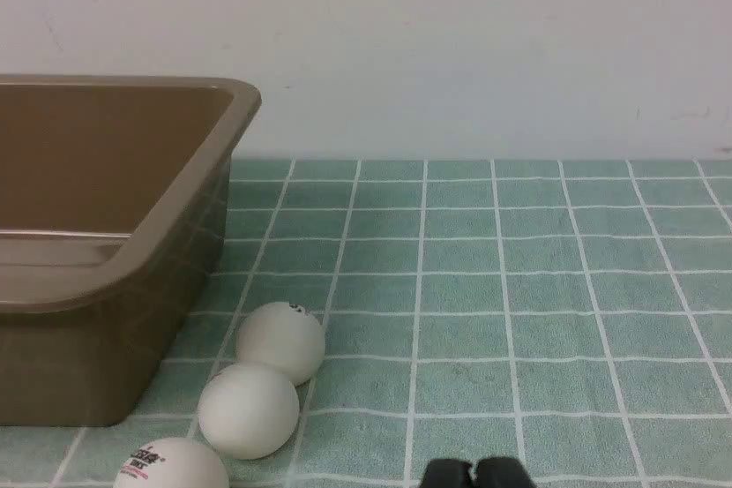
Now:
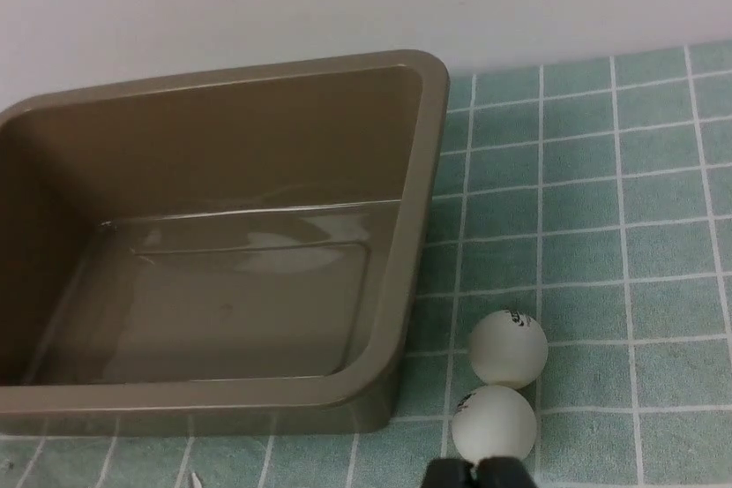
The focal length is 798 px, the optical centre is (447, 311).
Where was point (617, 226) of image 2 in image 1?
[414, 273]
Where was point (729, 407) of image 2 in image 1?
[506, 415]
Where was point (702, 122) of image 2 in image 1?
[501, 209]
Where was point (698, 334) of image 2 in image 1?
[481, 356]
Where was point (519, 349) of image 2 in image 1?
[293, 334]
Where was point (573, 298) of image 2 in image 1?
[361, 323]
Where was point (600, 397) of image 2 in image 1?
[374, 402]
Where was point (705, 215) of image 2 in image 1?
[498, 271]
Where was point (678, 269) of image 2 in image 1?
[468, 307]
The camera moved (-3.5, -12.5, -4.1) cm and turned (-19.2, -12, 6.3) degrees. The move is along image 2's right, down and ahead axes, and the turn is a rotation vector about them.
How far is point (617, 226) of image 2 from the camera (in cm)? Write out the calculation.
Match in image 1: (414, 273)
Lens distortion: small
Corrected for the turn = (414, 273) rotated by (19.2, 12, -6.3) degrees = (567, -19)
Disparity in y = -19 - 226 = -245 px
Pixels from centre = -19 - 311 = -330 px
Depth = (focal length * move down - pixels from centre * move ahead) / disparity = (798 * (-12.5) - (-330) * (-4.1)) / (-245) = (-9975 - 1353) / (-245) = -11328 / (-245) = 46.2 cm
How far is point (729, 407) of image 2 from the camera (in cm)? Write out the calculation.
Match in image 1: (506, 415)
Lens distortion: small
Corrected for the turn = (506, 415) rotated by (19.2, 12, -6.3) degrees = (679, 126)
Disparity in y = 126 - 407 = -281 px
Pixels from centre = 126 - 311 = -185 px
Depth = (focal length * move down - pixels from centre * move ahead) / disparity = (798 * (-12.5) - (-185) * (-4.1)) / (-281) = (-9975 - 758.5) / (-281) = -10733.5 / (-281) = 38.2 cm
